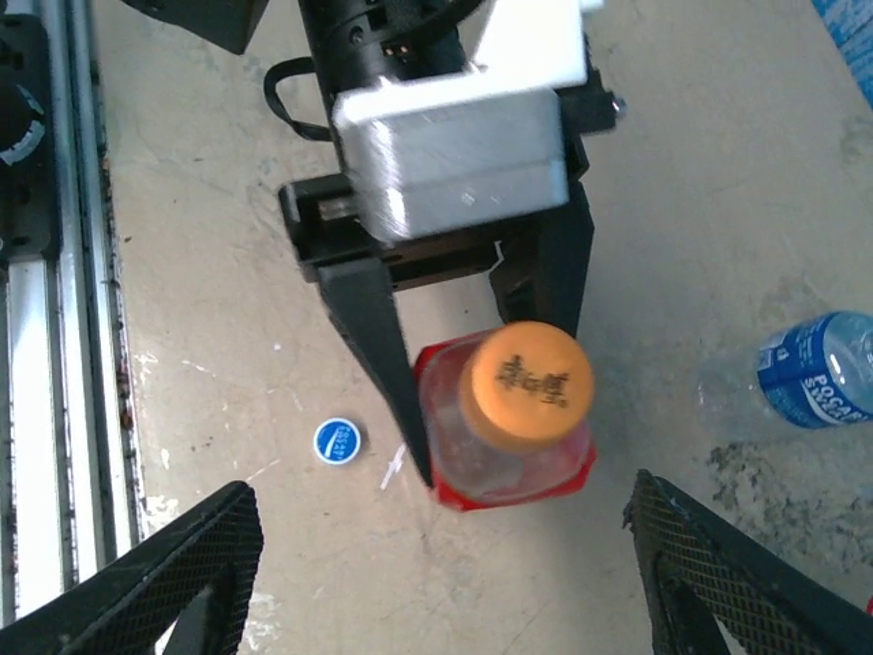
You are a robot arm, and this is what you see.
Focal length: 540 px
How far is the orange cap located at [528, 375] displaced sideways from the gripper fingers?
1.9 centimeters to the right
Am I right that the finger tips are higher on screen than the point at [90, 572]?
yes
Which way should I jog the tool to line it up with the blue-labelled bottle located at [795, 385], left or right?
right
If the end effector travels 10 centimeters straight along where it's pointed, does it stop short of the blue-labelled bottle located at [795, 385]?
yes
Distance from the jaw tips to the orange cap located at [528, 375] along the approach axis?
approx. 3.5 centimeters
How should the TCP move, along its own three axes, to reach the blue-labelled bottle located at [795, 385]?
20.4 centimeters to the right, 10.1 centimeters down, 18.9 centimeters forward
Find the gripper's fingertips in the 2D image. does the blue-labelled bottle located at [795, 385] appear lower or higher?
higher
